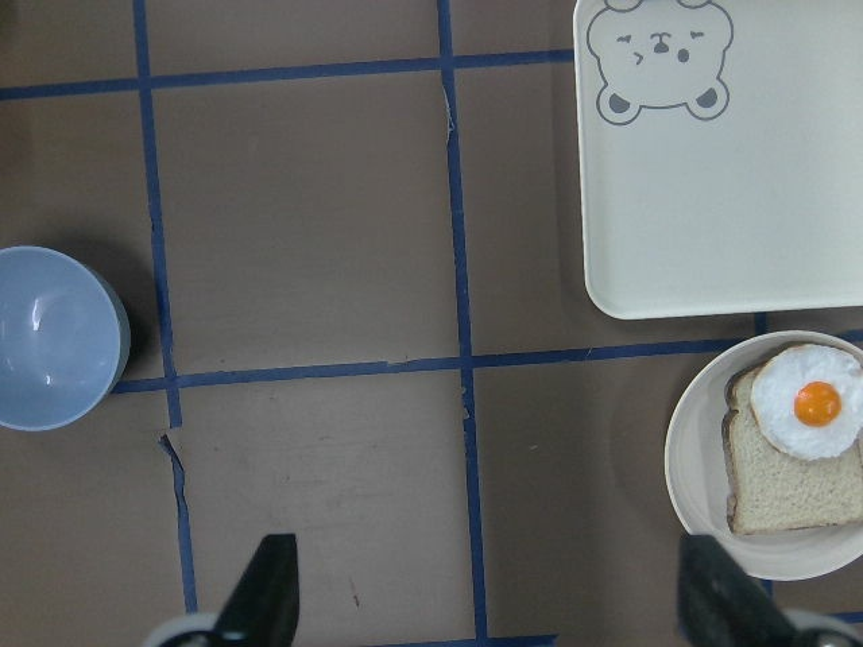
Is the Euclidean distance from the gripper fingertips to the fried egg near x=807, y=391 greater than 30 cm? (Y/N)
Y.

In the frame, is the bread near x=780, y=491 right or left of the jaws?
Right.

